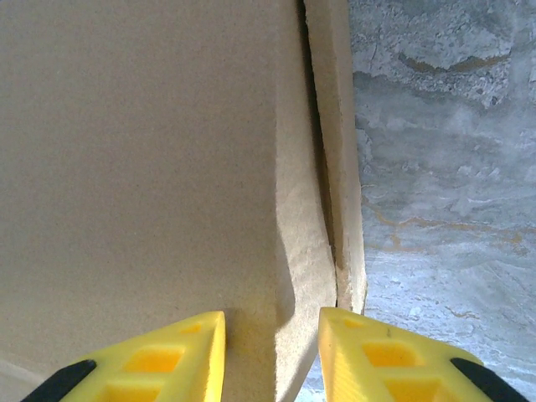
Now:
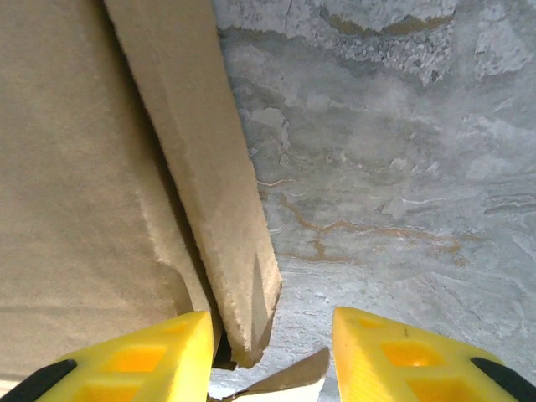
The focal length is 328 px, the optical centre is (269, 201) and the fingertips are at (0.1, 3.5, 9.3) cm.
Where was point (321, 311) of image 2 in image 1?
[395, 295]
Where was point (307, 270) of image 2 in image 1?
[385, 259]
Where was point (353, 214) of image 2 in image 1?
[425, 212]
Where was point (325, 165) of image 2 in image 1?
[401, 172]
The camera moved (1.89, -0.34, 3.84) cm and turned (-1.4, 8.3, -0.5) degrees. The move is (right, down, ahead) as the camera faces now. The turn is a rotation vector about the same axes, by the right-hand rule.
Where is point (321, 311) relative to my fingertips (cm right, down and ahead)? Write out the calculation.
In image 1: (395, 295)
Lens distortion: small
Corrected for the turn = (395, 295) rotated by (1.4, -8.3, 0.5) degrees = (342, 283)
Disparity in y = 283 - 311 = -28 px
Pixels from centre = 283 - 201 = 82 px
Depth = (focal length × move down - pixels from centre × move ahead) / disparity = (328 × (-0.34) - 82 × 3.84) / (-28) = (-111.52 - 314.88) / (-28) = -426.4 / (-28) = 15.2 cm
Right of the camera = (x - centre x) × depth / focal length = (321 - 269) × 15.2 / 328 = 2.4 cm
Down from the camera = (y - centre y) × depth / focal length = (311 - 201) × 15.2 / 328 = 5.1 cm
Offset = (right, down, depth) - fingertips = (2.4, 5.1, 15.2) - (0.1, 3.5, 9.3) = (2.3, 1.6, 5.9) cm
Is that point where the fingertips would close? no
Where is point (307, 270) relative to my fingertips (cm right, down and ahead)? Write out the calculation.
In image 1: (385, 259)
Lens distortion: small
Corrected for the turn = (385, 259) rotated by (1.4, -8.3, 0.5) degrees = (333, 249)
Disparity in x = 333 - 307 = 26 px
Pixels from centre = 333 - 269 = 64 px
Depth = (focal length × move right - pixels from centre × move ahead) / disparity = (328 × 1.89 - 64 × 3.84) / 26 = (619.92 - 245.76) / 26 = 374.16 / 26 = 14.4 cm
Right of the camera = (x - centre x) × depth / focal length = (307 - 269) × 14.4 / 328 = 1.7 cm
Down from the camera = (y - centre y) × depth / focal length = (270 - 201) × 14.4 / 328 = 3.0 cm
Offset = (right, down, depth) - fingertips = (1.7, 3.0, 14.4) - (0.1, 3.5, 9.3) = (1.6, -0.5, 5.1) cm
Is that point where the fingertips would close? no
